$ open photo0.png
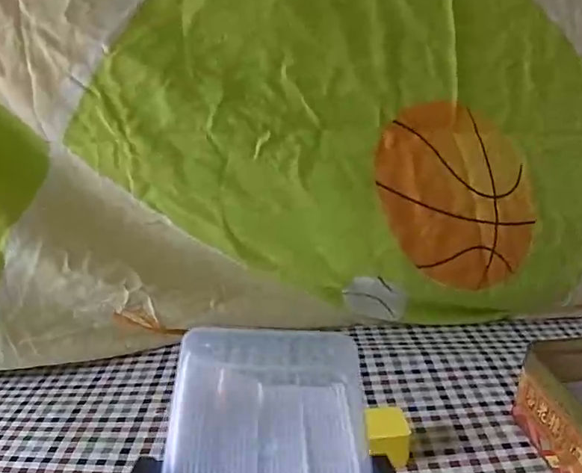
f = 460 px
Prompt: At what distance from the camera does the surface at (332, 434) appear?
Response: Looks like 11 cm.

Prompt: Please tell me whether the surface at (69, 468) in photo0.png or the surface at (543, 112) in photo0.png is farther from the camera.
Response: The farther one is the surface at (543, 112) in photo0.png.

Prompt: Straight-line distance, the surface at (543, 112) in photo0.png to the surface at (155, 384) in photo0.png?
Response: roughly 41 cm

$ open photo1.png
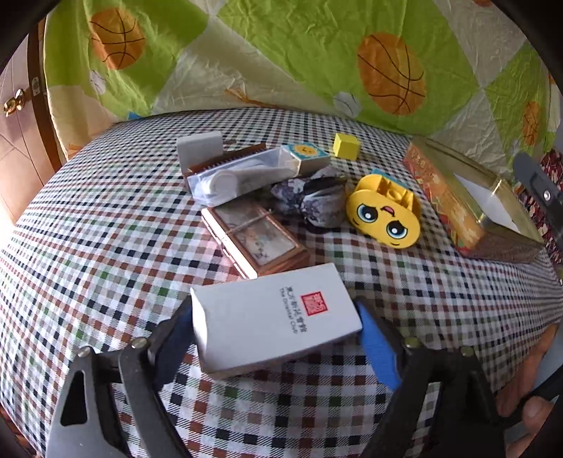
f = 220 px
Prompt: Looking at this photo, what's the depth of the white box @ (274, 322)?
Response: About 9 cm from the camera.

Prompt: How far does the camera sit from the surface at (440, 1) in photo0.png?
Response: Depth: 32 cm.

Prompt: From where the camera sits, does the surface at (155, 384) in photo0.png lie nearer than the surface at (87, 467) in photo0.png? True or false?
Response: false

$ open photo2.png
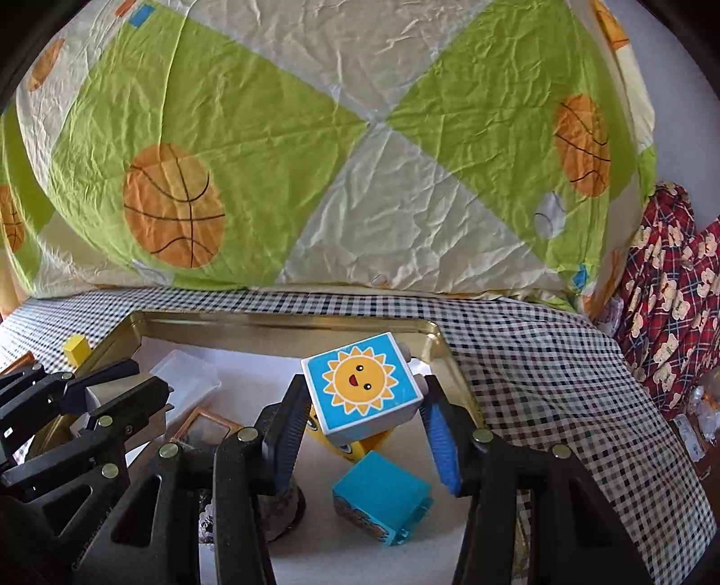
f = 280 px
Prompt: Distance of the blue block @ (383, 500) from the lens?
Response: 11 cm.

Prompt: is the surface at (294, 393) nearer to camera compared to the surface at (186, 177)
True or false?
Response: true

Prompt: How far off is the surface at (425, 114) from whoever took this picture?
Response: 23 cm or so.

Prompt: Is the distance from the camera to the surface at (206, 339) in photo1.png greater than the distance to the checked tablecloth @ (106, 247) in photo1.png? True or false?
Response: false

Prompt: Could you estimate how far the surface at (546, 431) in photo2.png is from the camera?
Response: The camera is 18 cm from the surface at (546, 431) in photo2.png.

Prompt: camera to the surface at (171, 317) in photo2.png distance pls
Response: It's roughly 21 cm from the lens.

